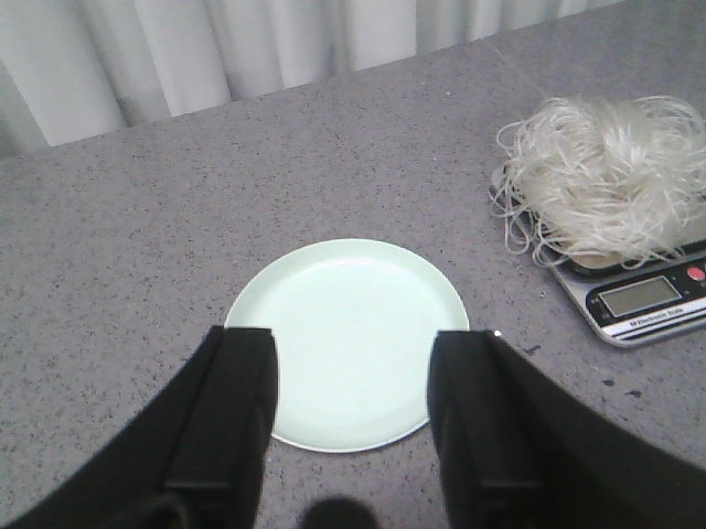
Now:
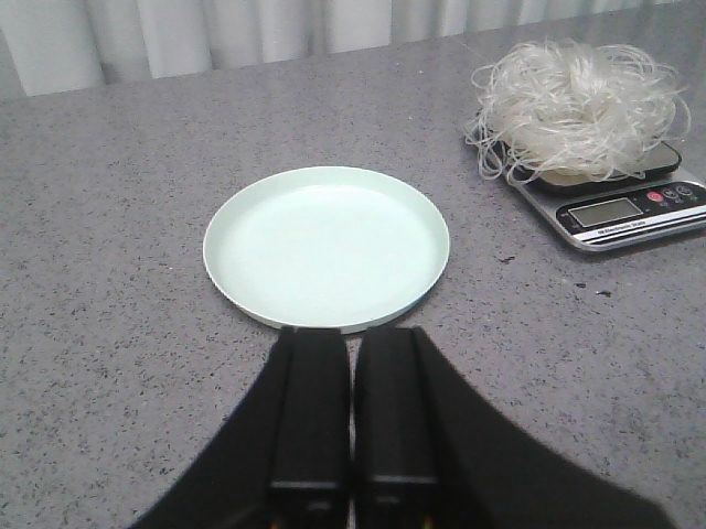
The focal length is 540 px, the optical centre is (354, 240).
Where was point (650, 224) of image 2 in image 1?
[688, 312]
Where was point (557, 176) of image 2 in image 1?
[587, 258]
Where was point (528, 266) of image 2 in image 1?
[554, 357]
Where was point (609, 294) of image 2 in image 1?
[639, 394]
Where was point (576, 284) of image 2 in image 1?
[604, 382]
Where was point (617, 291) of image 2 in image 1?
[647, 390]
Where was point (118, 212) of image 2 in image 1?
[141, 293]
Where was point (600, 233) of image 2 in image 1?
[632, 324]
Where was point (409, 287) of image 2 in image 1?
hidden
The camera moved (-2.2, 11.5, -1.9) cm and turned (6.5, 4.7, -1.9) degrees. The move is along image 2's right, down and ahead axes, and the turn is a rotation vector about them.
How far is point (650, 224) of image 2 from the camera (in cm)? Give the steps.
Same point in image 1: (688, 312)
Lens distortion: small
Corrected for the turn = (688, 312) rotated by (-6.5, -4.7, 1.9) degrees = (633, 381)
Shift in y = 381 − 224 = 157 px
Pixels from centre = 381 − 240 = 141 px
Depth = (focal length × move down − pixels from centre × move ahead) / shift = (540 × 11.5 − 141 × (-1.9)) / 157 = (6210 − (-267.9)) / 157 = 6477.9 / 157 = 41.3 cm
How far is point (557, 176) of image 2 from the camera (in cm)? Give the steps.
Same point in image 1: (587, 258)
Lens distortion: small
Corrected for the turn = (587, 258) rotated by (-6.5, -4.7, 1.9) degrees = (537, 325)
Shift in y = 325 − 176 = 149 px
Pixels from centre = 325 − 240 = 85 px
Depth = (focal length × move down − pixels from centre × move ahead) / shift = (540 × 11.5 − 85 × (-1.9)) / 149 = (6210 − (-161.5)) / 149 = 6371.5 / 149 = 42.8 cm
